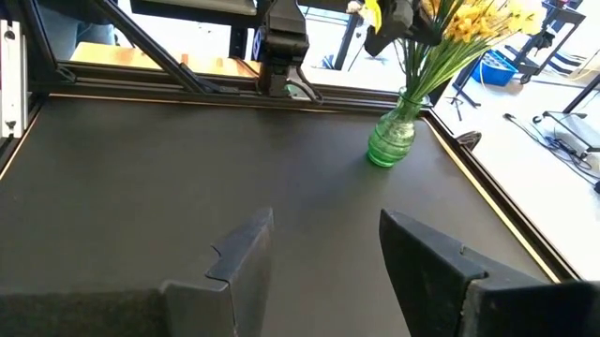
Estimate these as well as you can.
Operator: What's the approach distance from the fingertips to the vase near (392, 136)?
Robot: 15.8 in more.
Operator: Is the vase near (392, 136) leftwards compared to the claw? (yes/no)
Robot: no
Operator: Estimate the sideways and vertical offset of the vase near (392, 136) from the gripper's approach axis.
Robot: The gripper should go 5.2 in right and 2.9 in down.
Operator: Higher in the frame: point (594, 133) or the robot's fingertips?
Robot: Point (594, 133) is higher in the frame.
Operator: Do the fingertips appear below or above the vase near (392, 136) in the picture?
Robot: The fingertips appear below the vase near (392, 136) in the picture.
